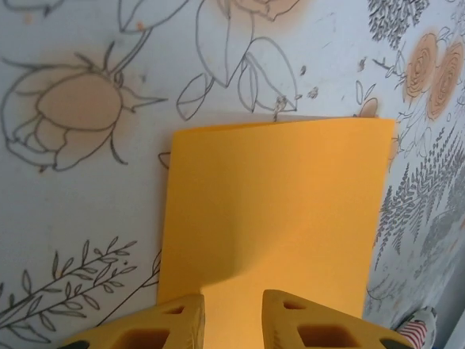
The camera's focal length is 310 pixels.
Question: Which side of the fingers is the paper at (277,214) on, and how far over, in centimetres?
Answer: 1.4 centimetres right

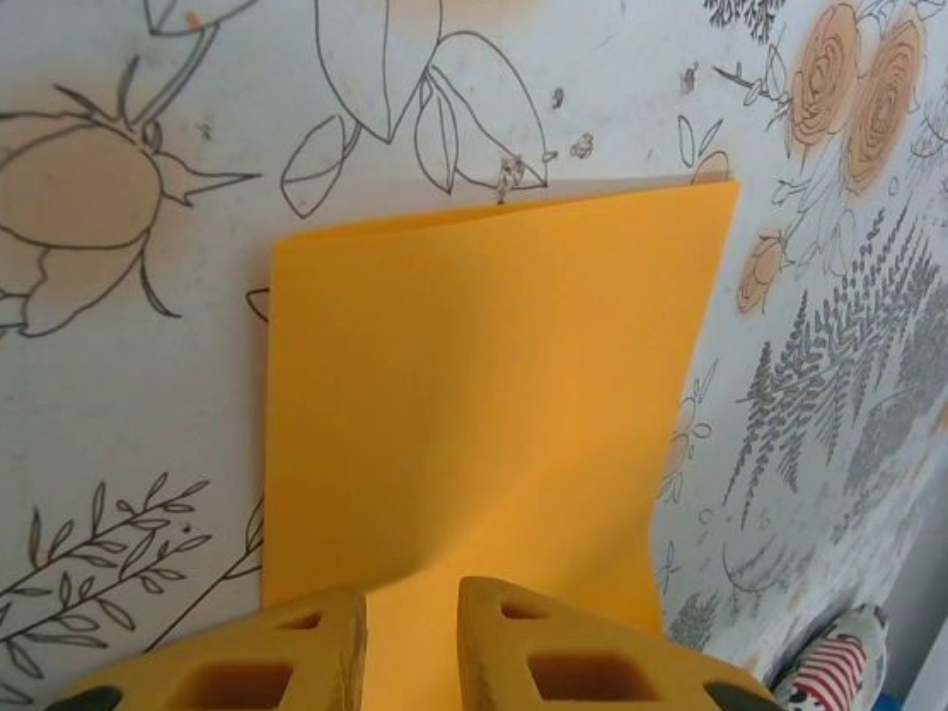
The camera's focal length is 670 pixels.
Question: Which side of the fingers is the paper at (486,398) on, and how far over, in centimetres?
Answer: 1.1 centimetres right

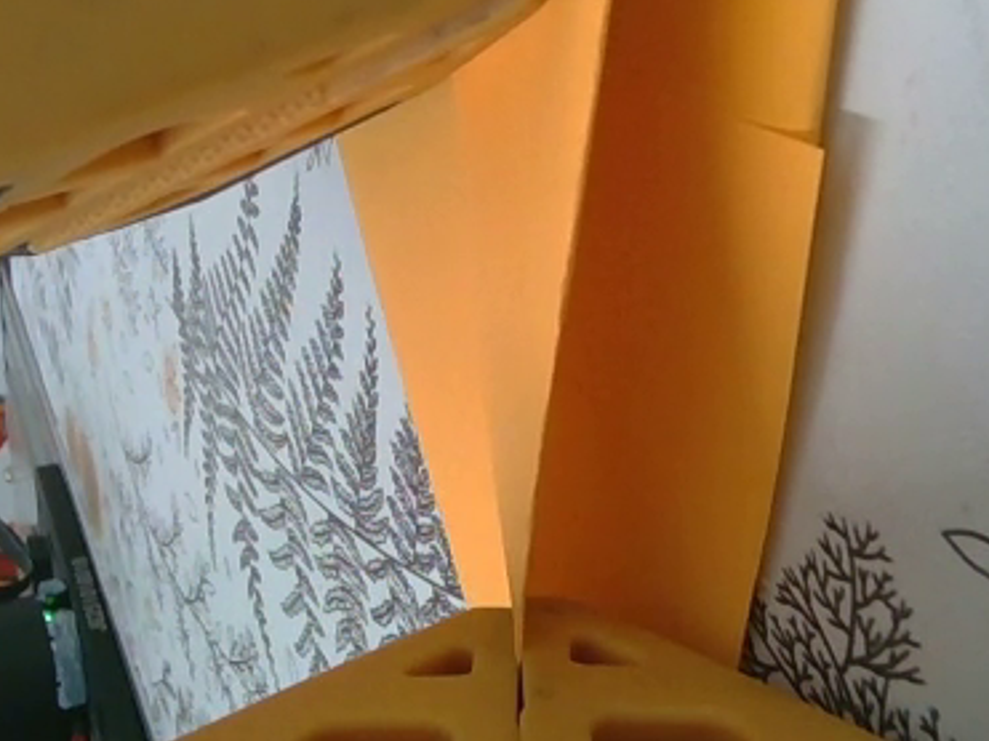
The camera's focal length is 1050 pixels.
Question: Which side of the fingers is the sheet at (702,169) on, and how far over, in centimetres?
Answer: 1.3 centimetres right

